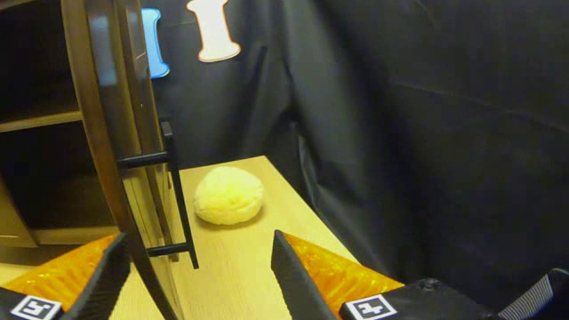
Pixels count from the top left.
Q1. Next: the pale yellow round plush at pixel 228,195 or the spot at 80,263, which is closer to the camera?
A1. The spot at 80,263, I think.

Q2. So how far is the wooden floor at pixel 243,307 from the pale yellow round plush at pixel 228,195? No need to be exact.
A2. They're about 290 mm apart.

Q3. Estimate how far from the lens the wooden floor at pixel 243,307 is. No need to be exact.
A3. It's roughly 458 mm from the lens.

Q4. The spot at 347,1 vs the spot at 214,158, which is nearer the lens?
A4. Looks like the spot at 347,1.

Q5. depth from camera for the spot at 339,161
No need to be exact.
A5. Roughly 1236 mm from the viewpoint.

